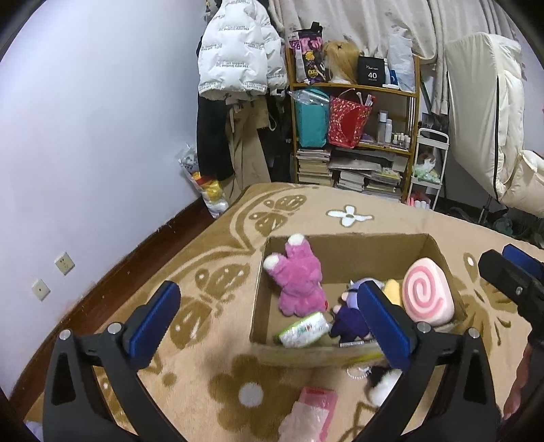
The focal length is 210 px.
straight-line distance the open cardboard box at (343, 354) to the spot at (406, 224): 40.3cm
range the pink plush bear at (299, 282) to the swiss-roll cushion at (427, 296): 15.3cm
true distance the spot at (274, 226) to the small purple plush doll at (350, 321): 28.9cm
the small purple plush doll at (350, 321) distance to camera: 24.3cm
